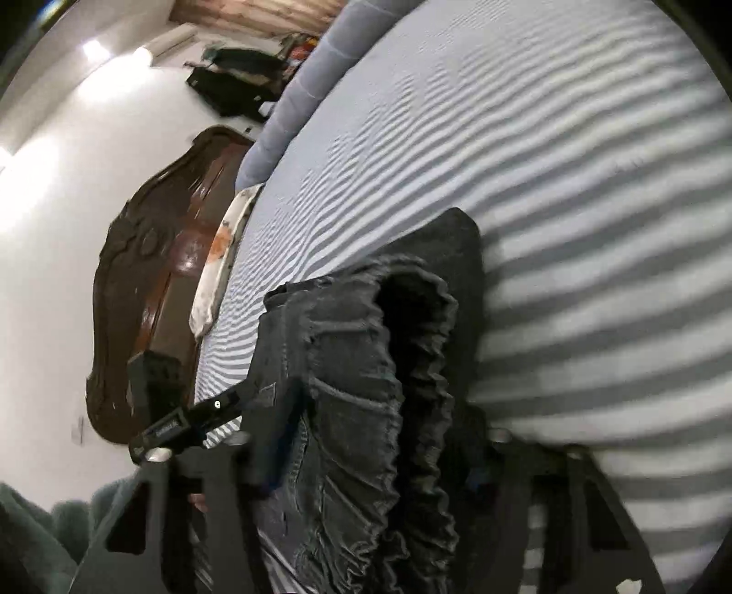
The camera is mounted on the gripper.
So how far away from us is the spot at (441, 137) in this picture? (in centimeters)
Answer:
The depth is 16.2 cm.
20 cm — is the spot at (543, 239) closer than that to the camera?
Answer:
yes
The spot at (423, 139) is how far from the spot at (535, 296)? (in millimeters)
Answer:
Best guess: 152 mm.
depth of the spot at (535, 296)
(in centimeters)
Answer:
Looks like 8.7 cm.
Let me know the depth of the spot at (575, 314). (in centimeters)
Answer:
Roughly 7.3 cm.
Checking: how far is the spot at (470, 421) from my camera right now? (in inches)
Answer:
Depth: 3.6 in.
